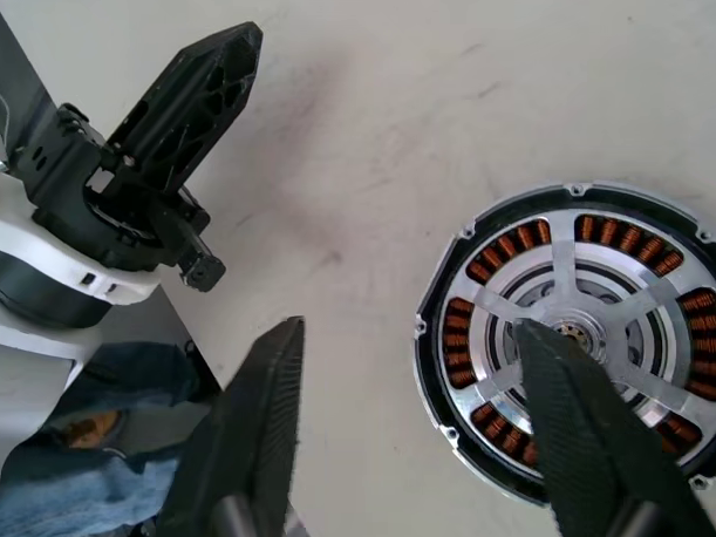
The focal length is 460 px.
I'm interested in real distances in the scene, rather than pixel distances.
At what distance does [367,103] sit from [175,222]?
10.3 centimetres

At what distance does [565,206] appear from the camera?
0.147 meters

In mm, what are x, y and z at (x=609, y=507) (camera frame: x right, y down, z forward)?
(36, 34, 66)

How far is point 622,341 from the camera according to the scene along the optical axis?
13.4 cm

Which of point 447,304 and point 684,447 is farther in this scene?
point 447,304

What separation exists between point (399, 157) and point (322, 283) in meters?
0.065

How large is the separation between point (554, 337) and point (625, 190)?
0.072 m

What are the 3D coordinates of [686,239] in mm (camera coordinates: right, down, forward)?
(94, -8, 131)

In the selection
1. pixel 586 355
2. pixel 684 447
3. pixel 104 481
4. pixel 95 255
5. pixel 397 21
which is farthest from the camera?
pixel 104 481

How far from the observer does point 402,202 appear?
0.645 ft

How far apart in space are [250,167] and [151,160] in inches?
3.00

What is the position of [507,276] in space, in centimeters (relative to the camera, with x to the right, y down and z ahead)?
(4.9, 0.3, 15.2)

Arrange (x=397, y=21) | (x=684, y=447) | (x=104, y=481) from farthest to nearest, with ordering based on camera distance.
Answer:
(x=104, y=481)
(x=397, y=21)
(x=684, y=447)

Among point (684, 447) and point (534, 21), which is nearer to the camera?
point (684, 447)

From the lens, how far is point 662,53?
0.156 meters

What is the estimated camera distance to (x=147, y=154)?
0.548ft

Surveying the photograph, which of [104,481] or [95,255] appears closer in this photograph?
[95,255]

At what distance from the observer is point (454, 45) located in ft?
0.642

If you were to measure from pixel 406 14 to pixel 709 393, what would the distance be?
0.188 metres

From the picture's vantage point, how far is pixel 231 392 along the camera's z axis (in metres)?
0.077

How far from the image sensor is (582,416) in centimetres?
7.4

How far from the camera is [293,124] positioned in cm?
23.1

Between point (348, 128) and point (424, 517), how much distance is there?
167mm
